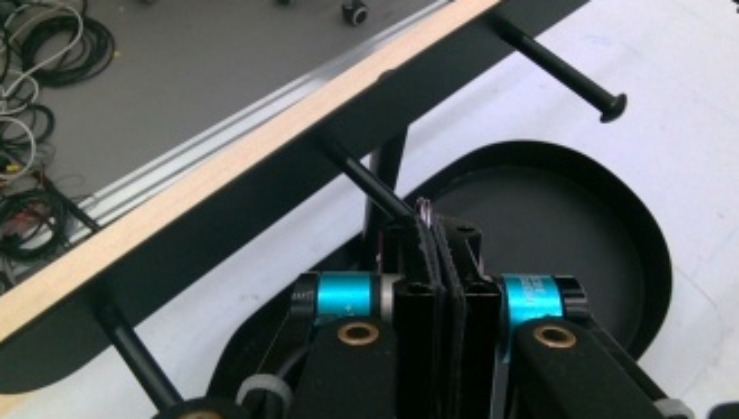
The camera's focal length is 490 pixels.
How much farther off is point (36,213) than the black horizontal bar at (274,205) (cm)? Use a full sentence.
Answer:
The distance from the camera to point (36,213) exceeds that to the black horizontal bar at (274,205) by 83.0 cm.
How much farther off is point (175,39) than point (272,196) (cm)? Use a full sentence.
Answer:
The distance from the camera to point (175,39) exceeds that to point (272,196) by 110.7 cm.
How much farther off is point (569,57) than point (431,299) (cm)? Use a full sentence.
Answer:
The distance from the camera to point (569,57) exceeds that to point (431,299) by 29.9 cm.
